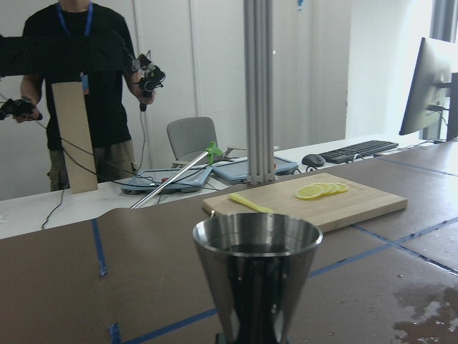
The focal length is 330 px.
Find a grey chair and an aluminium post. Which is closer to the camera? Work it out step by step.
Grey chair: pixel (189, 136), depth ≈ 238.1 cm
Aluminium post: pixel (259, 86), depth ≈ 74.8 cm
Comparison: 74.8 < 238.1
Answer: aluminium post
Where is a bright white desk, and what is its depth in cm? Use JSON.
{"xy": [43, 212], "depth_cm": 105.5}
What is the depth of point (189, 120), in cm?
237.4
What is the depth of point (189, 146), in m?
2.386
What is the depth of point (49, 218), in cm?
100.4
